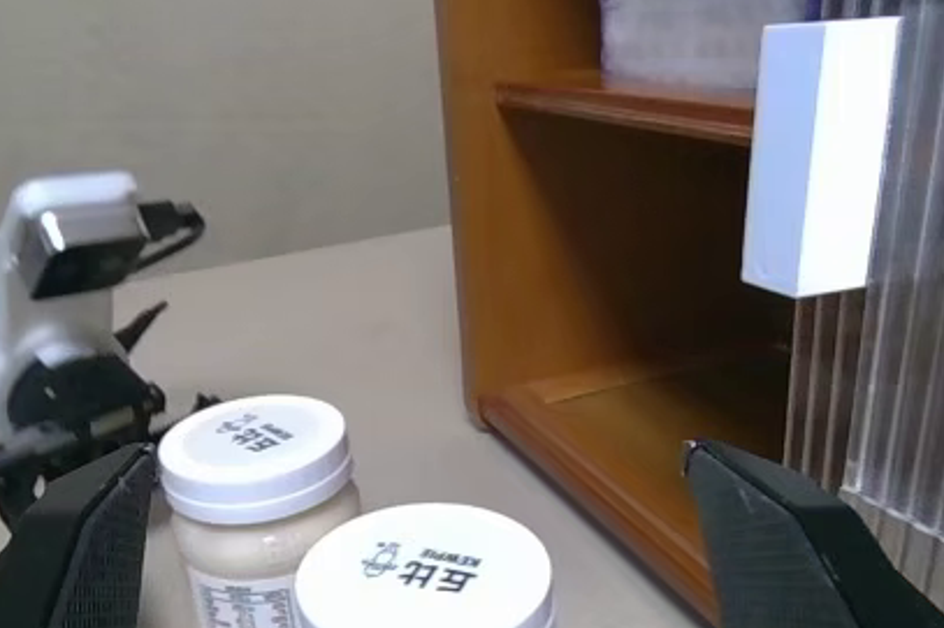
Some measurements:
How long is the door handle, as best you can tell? About 5.4 cm
